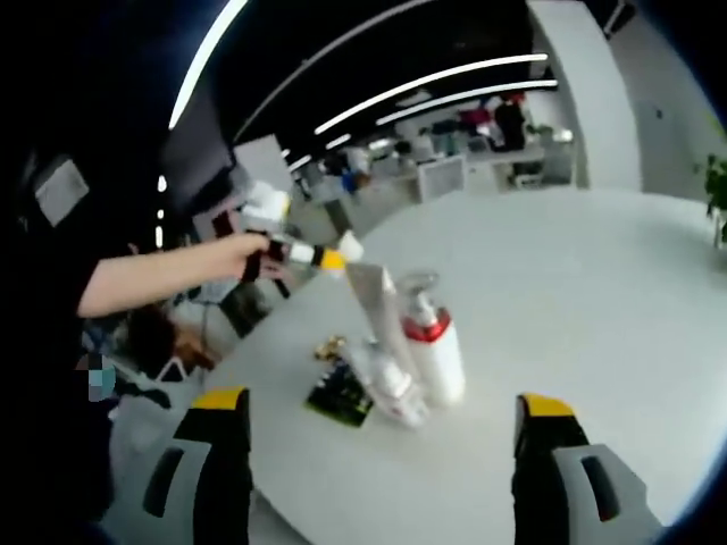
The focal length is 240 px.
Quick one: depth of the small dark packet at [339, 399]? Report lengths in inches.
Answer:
12.4 in
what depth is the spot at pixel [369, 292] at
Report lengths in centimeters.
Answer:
22.3 cm
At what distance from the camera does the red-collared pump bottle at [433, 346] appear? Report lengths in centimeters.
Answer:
19.8 cm
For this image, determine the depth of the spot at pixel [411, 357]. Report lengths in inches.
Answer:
8.8 in
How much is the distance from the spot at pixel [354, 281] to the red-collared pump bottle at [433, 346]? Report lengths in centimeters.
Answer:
9.6 cm
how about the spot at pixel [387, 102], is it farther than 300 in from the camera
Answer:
No
